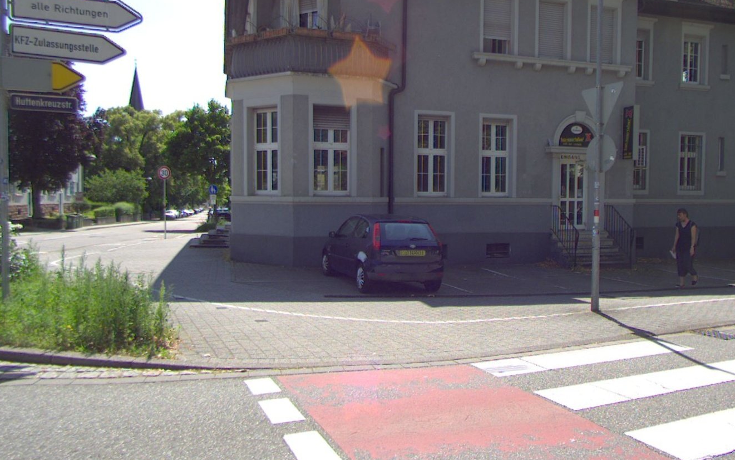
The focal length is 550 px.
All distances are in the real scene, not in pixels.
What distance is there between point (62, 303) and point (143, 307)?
1.06 metres

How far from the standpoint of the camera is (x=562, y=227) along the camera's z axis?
54.0 ft

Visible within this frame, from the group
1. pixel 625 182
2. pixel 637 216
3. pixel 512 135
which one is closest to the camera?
pixel 512 135

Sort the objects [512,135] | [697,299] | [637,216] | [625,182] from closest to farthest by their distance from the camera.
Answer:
[697,299], [512,135], [625,182], [637,216]

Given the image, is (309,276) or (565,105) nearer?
(309,276)

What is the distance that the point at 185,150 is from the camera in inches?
1482

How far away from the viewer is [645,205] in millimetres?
19296

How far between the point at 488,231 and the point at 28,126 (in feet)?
123

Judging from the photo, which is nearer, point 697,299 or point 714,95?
point 697,299

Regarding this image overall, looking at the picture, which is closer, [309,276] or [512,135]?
[309,276]

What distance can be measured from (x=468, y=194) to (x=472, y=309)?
760 centimetres

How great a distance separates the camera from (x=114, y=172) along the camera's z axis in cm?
7046

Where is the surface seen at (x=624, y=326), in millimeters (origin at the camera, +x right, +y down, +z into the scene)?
(3536, 1276, 7470)

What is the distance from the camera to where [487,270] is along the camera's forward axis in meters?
13.8

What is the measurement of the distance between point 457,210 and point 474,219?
2.01 feet

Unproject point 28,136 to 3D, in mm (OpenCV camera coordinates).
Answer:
(-24509, -6492, 40177)

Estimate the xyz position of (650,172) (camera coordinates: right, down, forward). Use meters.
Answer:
(10.13, -1.98, 19.31)

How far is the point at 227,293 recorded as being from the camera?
9218mm

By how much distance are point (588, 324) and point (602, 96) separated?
3.60 m

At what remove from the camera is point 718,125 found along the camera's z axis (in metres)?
20.0

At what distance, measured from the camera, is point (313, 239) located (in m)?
13.8

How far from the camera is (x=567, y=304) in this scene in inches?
357

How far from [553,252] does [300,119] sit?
826cm
